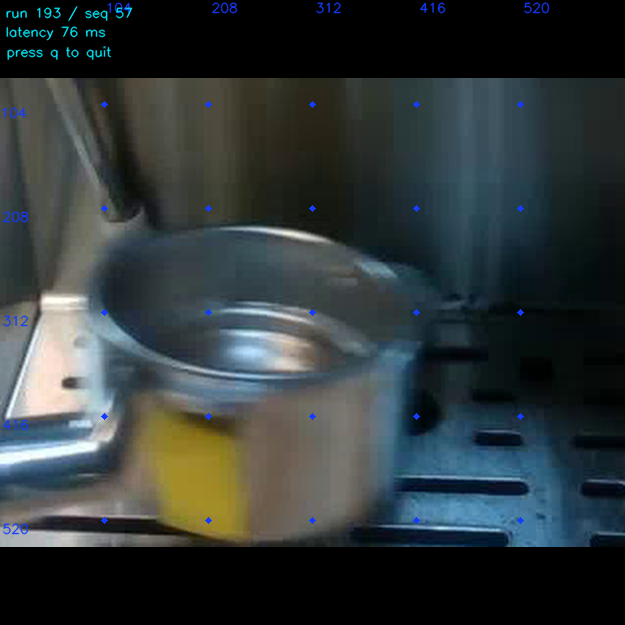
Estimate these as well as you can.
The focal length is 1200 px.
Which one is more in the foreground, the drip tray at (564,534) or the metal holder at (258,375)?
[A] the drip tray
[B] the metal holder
B
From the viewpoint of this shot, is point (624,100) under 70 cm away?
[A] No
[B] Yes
B
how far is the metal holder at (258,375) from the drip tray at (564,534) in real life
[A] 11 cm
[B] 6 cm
A
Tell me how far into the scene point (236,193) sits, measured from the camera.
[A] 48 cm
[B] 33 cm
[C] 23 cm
B
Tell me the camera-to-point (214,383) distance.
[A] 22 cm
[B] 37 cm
A
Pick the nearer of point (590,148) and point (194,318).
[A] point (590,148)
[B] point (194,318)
B
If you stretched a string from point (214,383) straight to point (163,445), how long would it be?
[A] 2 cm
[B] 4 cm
A
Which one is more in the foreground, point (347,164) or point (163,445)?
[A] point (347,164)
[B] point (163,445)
B
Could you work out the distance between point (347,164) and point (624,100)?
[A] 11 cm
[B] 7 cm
B
